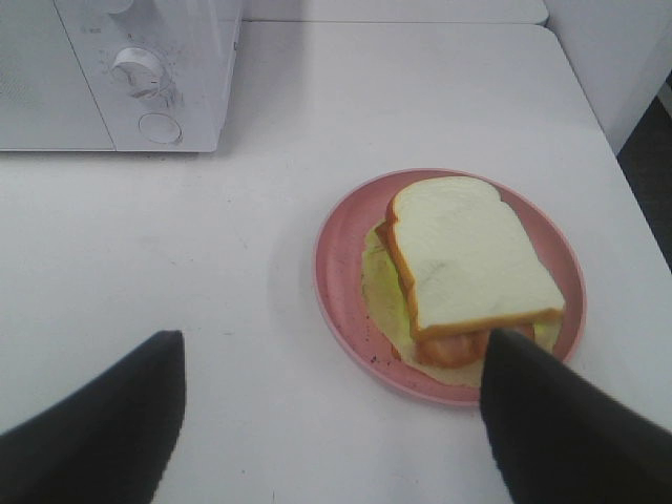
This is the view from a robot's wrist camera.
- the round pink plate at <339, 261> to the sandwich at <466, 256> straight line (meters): 0.104
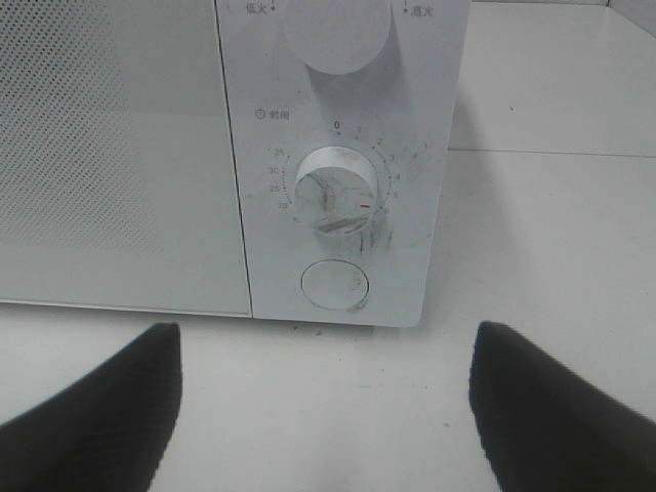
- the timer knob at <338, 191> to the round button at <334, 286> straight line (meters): 0.072
